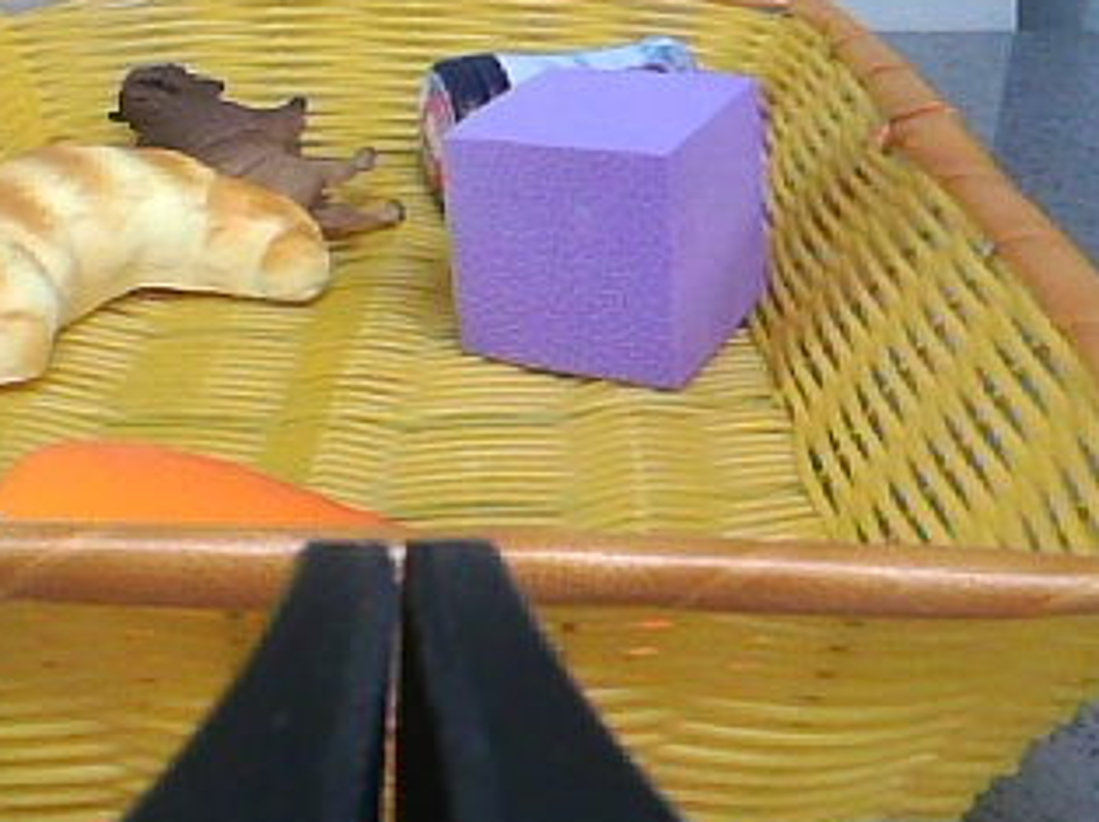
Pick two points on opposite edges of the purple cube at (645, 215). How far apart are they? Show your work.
Physical span ≈ 8.0 cm
Edges: (449, 223), (768, 210)
Span in pixels = √((768 - 449)² + (223 - 210)²) = 319 px
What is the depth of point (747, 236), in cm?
42.3
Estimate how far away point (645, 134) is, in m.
0.390
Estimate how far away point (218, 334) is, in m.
0.427
